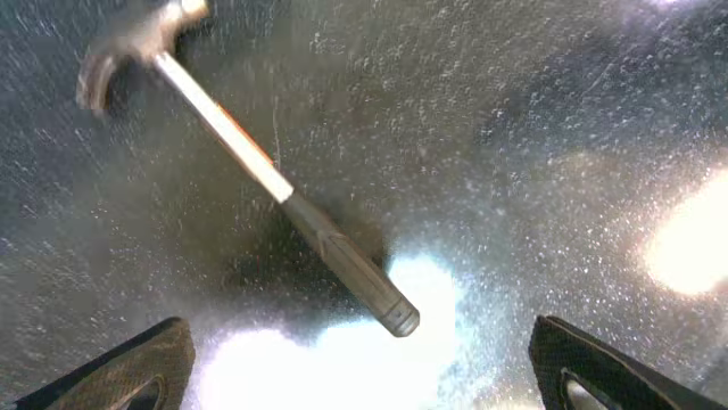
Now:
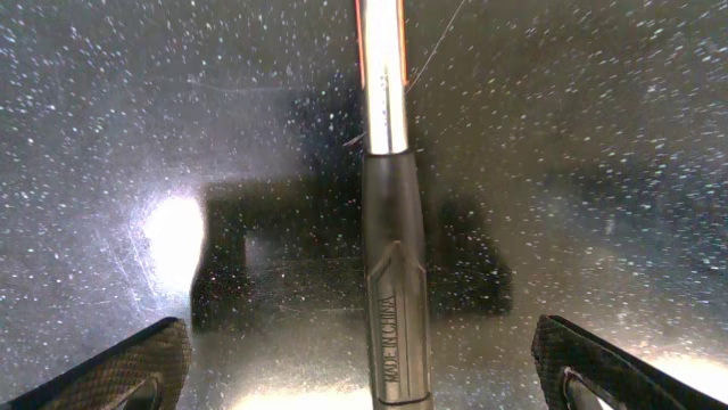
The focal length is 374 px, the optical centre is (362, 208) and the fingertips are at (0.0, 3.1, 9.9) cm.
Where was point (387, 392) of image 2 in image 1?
[378, 308]
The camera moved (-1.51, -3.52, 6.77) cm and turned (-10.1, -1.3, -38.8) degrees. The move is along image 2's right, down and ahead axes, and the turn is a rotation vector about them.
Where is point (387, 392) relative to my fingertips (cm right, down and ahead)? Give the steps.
Match in image 1: (378, 308)
Lens distortion: small
Without the rotation = (378, 308) rotated by (10.1, 1.3, 38.8) degrees = (342, 236)
Shift in y = 236 − 392 = -156 px
Pixels from centre = 236 − 208 = 28 px
Depth = (focal length × move down − pixels from centre × move ahead) ÷ shift = (374 × (-3.52) − 28 × 6.77) ÷ (-156) = (-1316.48 − 189.56) ÷ (-156) = -1506.04 ÷ (-156) = 9.7 cm
Right of the camera = (x − centre x) × depth ÷ focal length = (387 − 362) × 9.7 ÷ 374 = 0.6 cm
Down from the camera = (y − centre y) × depth ÷ focal length = (392 − 208) × 9.7 ÷ 374 = 4.8 cm
Offset = (right, down, depth) − fingertips = (0.6, 4.8, 9.7) − (0.0, 3.1, 9.9) = (0.6, 1.7, -0.2) cm
If I closed now, would that point be between the fingertips? maybe
